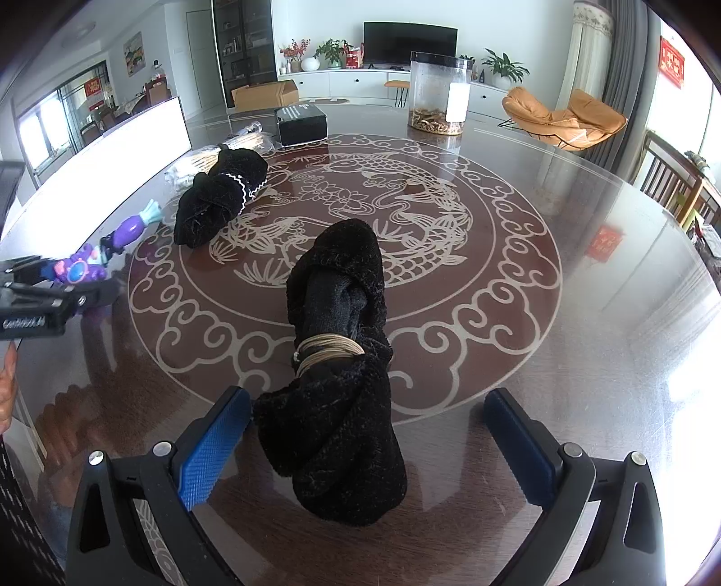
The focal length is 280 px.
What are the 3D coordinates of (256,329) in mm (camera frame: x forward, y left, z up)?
(137, 57, -11)

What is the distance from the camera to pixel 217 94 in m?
2.777

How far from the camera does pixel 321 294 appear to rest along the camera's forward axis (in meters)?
0.096

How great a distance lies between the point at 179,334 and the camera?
0.440 ft

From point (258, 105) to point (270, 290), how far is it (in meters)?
2.994

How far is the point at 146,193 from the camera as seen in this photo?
255 mm

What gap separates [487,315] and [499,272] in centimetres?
3.9

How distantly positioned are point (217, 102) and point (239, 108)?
4.921 ft

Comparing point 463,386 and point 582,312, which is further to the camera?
point 582,312

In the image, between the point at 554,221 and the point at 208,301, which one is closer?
the point at 208,301

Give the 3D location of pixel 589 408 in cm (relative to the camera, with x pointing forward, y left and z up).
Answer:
(10.6, -12.1, -5.4)

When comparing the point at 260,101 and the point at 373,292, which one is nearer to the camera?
the point at 373,292

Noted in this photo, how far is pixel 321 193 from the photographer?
0.214 metres

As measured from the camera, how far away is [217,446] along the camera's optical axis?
0.253 feet

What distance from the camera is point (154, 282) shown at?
159 millimetres

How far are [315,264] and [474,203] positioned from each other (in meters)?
0.171

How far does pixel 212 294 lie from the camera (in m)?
0.151

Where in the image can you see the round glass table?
(586, 361)
